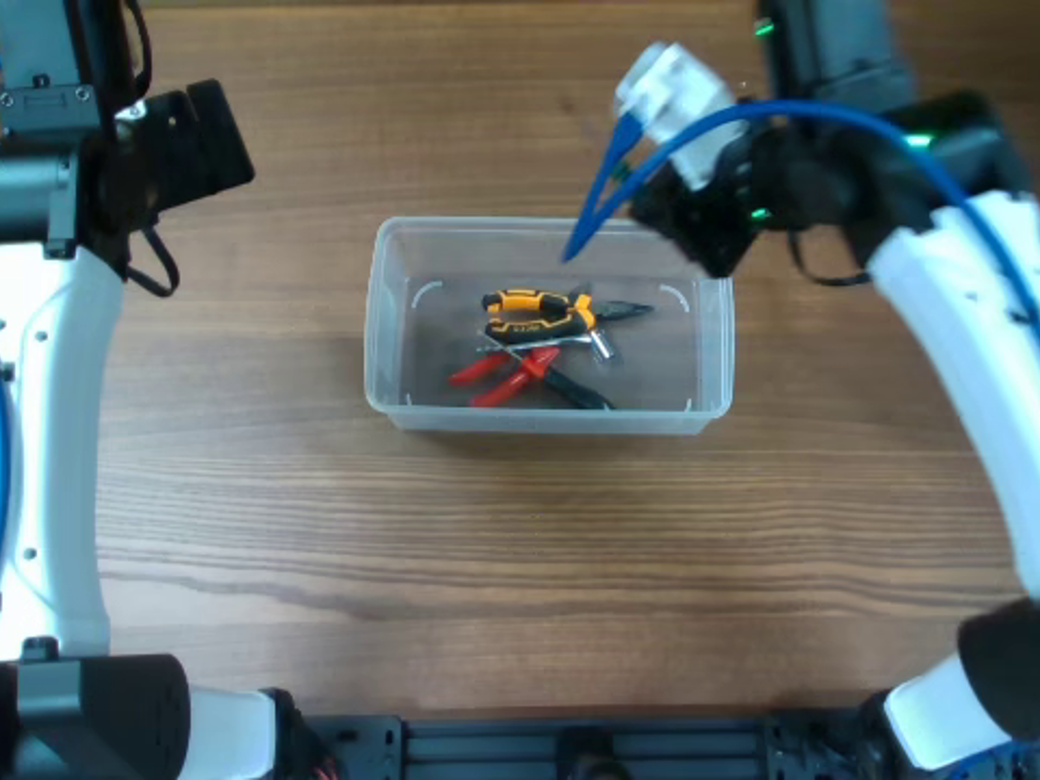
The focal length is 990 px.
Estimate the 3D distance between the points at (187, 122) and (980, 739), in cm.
60.2
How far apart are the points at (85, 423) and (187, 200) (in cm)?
22.9
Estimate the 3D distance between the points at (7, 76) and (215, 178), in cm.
15.8
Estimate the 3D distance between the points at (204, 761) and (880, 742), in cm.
45.4
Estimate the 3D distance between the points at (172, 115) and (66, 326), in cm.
23.0
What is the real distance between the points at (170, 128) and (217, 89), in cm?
4.5
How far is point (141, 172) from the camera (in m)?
0.498
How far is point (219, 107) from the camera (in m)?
0.640
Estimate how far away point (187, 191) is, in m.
0.626
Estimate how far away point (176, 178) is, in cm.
62.2
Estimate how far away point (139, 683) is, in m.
0.433
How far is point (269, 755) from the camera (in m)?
0.669
